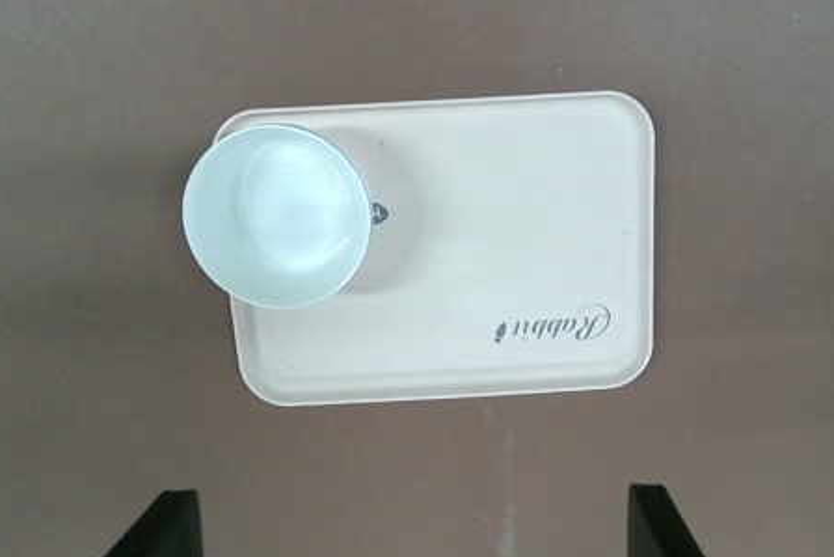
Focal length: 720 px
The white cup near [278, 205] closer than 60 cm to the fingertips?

yep

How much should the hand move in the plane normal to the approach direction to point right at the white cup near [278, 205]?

11.8 cm left, then 4.8 cm up

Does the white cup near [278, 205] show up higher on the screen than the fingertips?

yep

